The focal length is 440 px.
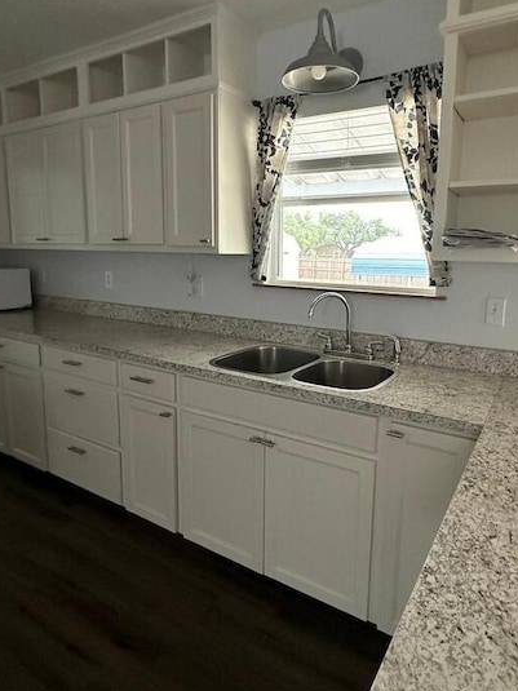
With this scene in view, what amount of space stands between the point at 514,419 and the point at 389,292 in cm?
86

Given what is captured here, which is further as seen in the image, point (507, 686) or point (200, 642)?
point (200, 642)

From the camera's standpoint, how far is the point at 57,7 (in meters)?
2.06

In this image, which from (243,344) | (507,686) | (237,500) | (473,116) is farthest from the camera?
(243,344)

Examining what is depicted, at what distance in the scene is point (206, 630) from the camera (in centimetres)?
175

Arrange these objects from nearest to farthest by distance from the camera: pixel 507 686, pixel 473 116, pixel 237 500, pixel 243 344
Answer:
1. pixel 507 686
2. pixel 473 116
3. pixel 237 500
4. pixel 243 344

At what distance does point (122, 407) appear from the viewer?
7.50 feet

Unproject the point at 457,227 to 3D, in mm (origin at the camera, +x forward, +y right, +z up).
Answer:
(1674, 799, 475)

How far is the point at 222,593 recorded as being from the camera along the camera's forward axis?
1920 mm

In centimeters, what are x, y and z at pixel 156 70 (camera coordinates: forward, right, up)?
(246, -57, 157)

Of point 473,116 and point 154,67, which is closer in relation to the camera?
point 473,116

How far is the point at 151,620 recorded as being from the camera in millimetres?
1805

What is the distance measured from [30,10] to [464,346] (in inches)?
101

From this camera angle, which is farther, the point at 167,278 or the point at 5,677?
the point at 167,278

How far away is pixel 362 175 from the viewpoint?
2.08m

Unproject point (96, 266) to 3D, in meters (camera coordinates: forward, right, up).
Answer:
(3.24, -1.15, 0.58)

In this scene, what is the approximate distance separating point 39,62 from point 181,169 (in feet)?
4.57

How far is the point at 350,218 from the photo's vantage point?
216 centimetres

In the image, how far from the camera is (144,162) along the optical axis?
2.36 metres

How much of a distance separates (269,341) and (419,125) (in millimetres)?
1258

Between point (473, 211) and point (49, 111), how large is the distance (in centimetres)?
263

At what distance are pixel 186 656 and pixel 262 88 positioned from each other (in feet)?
8.31

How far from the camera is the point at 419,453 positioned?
57.0 inches
